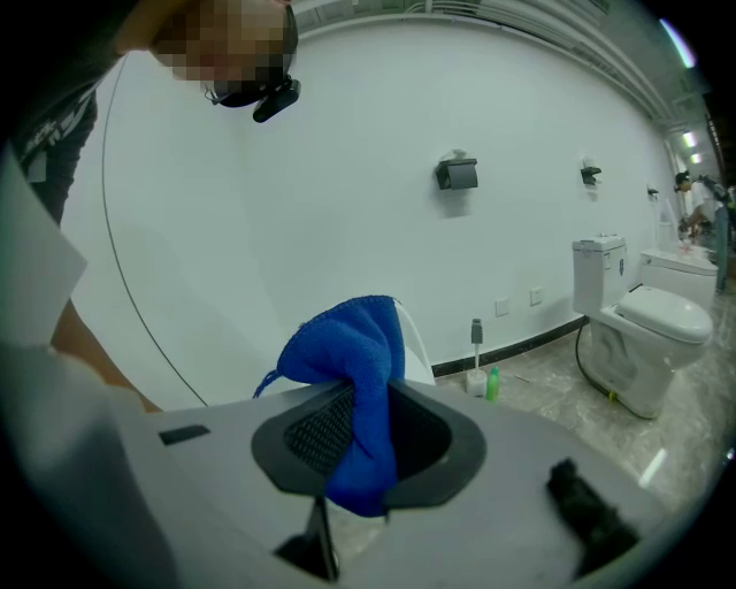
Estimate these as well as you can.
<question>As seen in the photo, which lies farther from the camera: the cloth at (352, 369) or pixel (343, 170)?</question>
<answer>pixel (343, 170)</answer>
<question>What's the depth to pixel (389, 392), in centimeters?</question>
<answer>9.4 centimeters</answer>
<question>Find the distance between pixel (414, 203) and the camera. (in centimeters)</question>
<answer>75.7 centimeters</answer>
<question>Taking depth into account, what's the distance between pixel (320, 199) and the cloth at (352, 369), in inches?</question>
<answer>35.5 inches</answer>
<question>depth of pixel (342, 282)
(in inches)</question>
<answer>34.6 inches</answer>
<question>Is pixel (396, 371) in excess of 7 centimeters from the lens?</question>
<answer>yes</answer>
